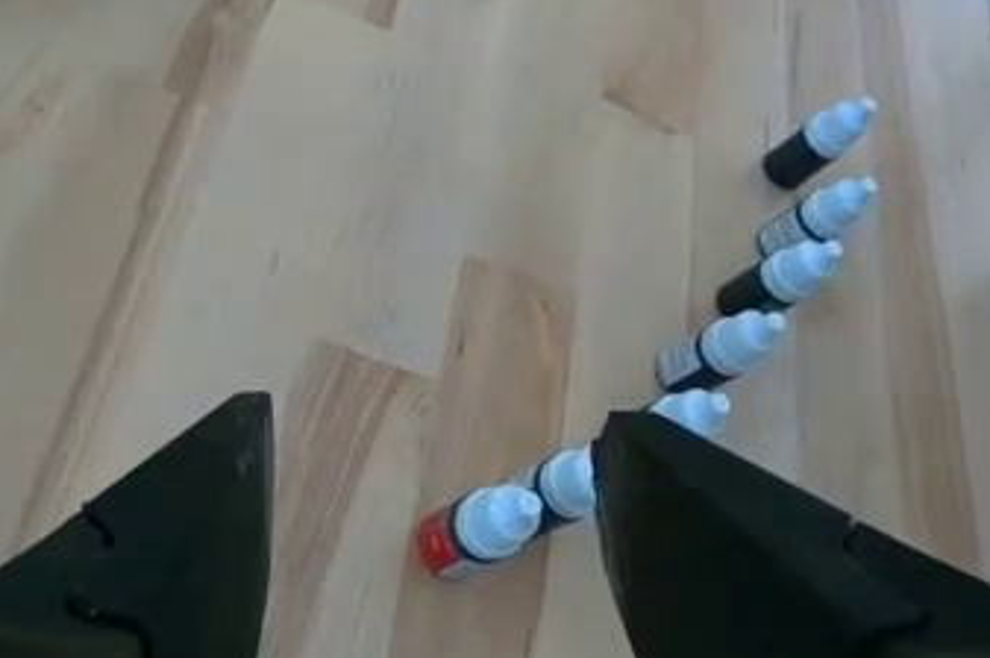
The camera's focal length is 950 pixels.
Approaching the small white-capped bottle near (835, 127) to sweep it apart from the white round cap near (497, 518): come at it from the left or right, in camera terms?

Left.

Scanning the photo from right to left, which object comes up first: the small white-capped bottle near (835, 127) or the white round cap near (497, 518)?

The small white-capped bottle.

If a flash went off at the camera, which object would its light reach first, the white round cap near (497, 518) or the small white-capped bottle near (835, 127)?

The white round cap.

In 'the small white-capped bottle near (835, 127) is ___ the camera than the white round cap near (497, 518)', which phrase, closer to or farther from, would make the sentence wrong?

Closer to.

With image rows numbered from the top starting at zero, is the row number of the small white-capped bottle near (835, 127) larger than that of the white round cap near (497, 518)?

No.

